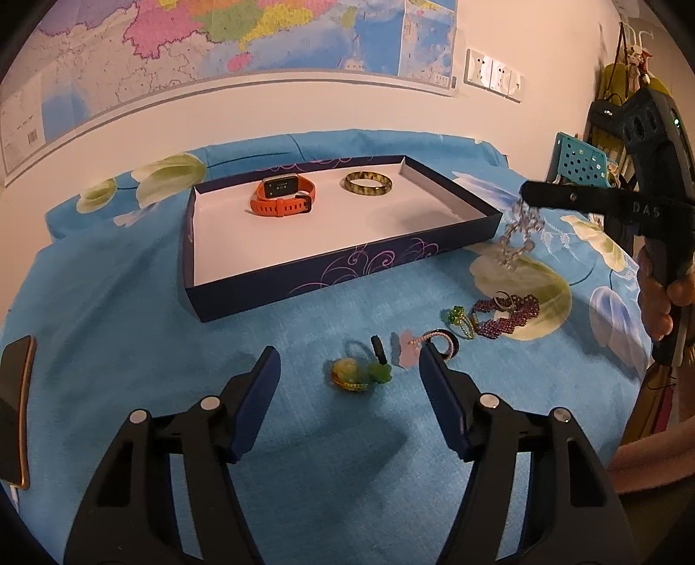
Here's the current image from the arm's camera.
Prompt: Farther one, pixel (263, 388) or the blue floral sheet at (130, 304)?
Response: That's the blue floral sheet at (130, 304).

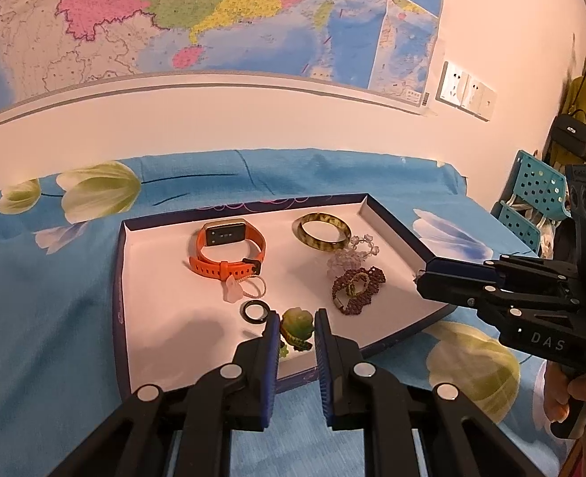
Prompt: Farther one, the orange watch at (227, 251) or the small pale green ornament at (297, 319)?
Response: That's the orange watch.

